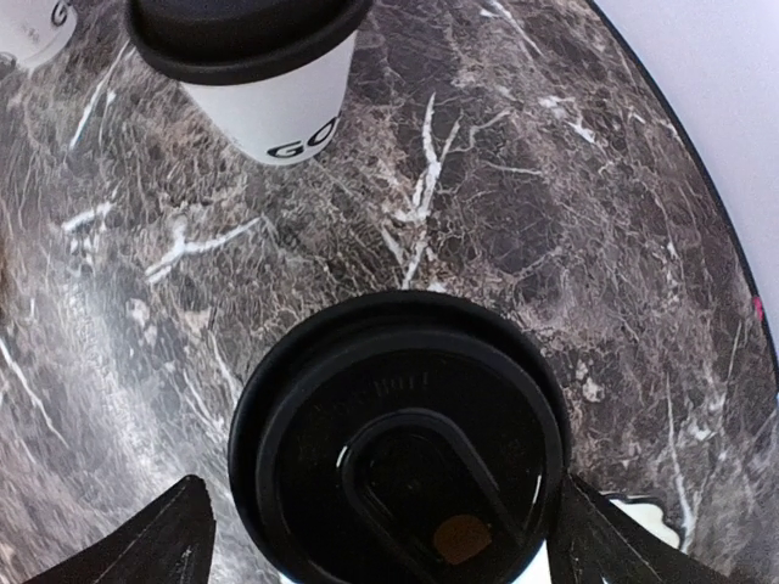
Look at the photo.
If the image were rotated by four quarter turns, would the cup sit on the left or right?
left
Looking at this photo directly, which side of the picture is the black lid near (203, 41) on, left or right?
left
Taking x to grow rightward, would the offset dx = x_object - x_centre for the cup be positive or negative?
negative
